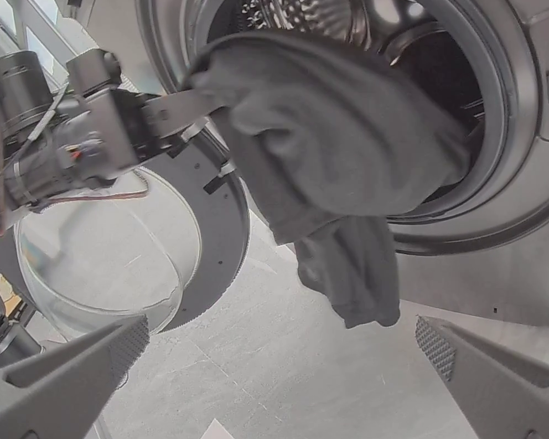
Prompt: the depth at the spot at pixel (275, 49)?
Response: 17.7 centimeters

Prompt: Please determine whether the spot at pixel (215, 276) is closer to the camera than the spot at pixel (249, 310). Return a boolean.
Response: true

Prompt: Is the spot at pixel (254, 340) less than 100 centimeters away from where the picture was taken? Return a boolean.
Response: true

Prompt: For the log: distance between the spot at pixel (286, 295) and the spot at pixel (275, 49)?
Response: 62.2 centimeters

Prompt: Give me the range from the camera to the spot at pixel (286, 295).
Response: 71.8 centimeters

Prompt: Out of the spot at pixel (311, 402) and the spot at pixel (534, 149), which one is the farther away?
Response: the spot at pixel (311, 402)

